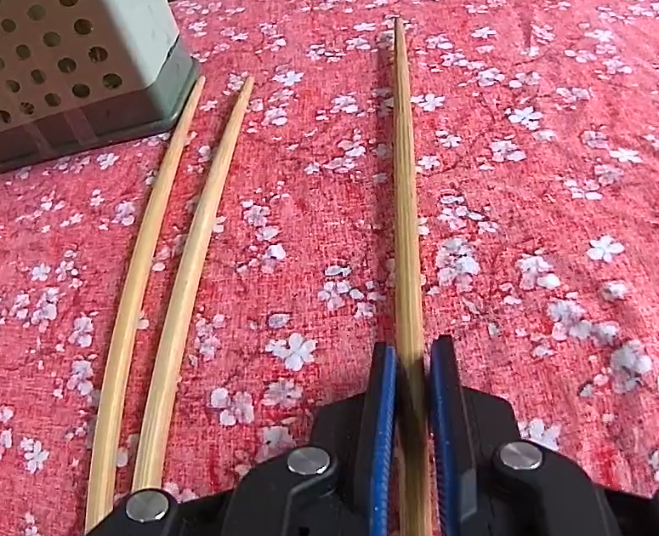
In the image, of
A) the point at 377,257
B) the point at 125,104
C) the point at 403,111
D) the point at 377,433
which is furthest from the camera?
the point at 125,104

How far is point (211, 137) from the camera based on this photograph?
0.208 metres

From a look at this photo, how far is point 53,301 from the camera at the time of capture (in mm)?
174

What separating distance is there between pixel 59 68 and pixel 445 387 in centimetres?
20.1

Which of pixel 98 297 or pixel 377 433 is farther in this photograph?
pixel 98 297

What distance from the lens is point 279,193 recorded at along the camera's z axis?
178 millimetres

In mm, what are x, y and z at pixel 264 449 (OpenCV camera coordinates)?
(-17, 45, 126)

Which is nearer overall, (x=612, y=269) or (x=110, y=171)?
(x=612, y=269)

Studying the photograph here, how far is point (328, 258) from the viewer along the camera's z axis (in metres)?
0.157

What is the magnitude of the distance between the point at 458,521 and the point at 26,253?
198mm

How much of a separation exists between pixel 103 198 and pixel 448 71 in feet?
0.497

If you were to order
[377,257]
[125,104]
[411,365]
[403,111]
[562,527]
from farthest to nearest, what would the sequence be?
[125,104]
[403,111]
[377,257]
[411,365]
[562,527]

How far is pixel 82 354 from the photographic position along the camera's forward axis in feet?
0.517

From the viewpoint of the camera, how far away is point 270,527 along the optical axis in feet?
0.216

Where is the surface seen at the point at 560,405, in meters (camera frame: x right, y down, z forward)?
(0.054, 0.034, 0.113)

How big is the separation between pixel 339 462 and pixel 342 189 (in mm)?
109

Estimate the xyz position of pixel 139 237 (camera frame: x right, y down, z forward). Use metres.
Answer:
(-0.066, -0.009, 0.174)

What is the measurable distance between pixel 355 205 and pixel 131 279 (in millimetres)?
77

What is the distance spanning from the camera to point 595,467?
4.02 inches

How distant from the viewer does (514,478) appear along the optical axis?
0.070 m

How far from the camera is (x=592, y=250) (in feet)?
0.443

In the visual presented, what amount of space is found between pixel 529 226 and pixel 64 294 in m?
0.160

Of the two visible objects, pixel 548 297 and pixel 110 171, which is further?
pixel 110 171
